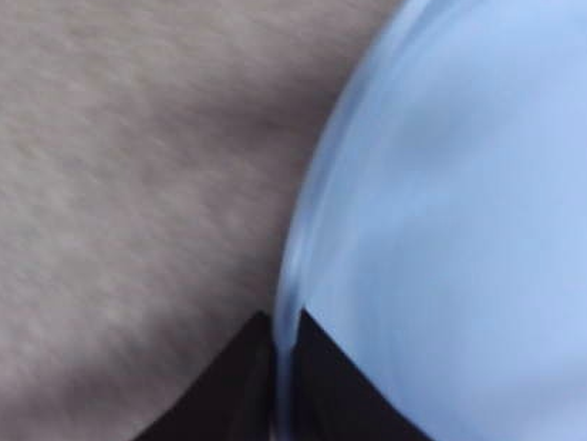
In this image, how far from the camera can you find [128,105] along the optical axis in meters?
0.146

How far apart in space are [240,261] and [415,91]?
5.8 centimetres

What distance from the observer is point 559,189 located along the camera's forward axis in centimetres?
15.7

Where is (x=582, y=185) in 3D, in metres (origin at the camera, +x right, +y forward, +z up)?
(0.071, 0.160, 0.009)

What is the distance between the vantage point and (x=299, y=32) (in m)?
0.155

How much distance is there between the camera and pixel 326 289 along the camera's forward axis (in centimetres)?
13.3

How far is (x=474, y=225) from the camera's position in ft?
0.489

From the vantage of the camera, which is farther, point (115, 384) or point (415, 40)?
point (115, 384)

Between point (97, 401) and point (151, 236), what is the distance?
0.040m

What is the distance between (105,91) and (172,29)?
2.1cm

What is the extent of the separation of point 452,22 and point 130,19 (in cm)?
7.2

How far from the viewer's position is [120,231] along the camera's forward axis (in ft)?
0.486

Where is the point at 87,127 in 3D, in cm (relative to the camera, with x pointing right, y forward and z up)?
(-4.7, 14.4, 2.1)

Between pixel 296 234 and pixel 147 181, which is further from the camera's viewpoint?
pixel 147 181

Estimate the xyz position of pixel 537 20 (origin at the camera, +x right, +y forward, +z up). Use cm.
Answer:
(5.3, 14.0, 4.4)

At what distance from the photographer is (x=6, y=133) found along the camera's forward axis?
139 millimetres

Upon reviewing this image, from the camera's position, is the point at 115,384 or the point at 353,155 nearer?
the point at 353,155

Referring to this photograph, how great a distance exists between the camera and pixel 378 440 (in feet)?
0.262

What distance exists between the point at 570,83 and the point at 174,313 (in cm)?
10.7

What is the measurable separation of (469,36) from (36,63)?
0.094m

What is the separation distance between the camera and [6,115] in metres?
0.139
